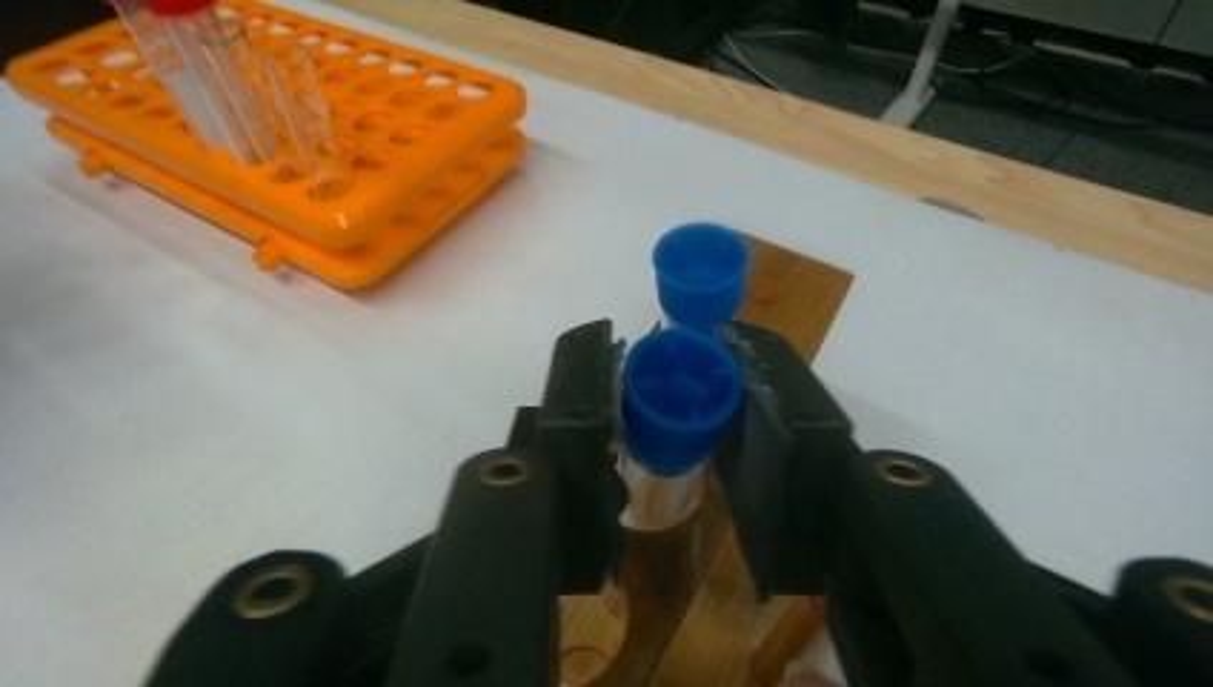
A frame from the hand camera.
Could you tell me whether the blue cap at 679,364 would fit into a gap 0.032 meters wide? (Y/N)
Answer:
Y
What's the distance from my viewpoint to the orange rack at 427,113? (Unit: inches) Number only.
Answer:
11.0
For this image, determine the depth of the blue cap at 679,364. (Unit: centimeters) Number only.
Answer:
8.7
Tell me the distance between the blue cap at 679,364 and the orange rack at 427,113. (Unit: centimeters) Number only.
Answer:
23.9
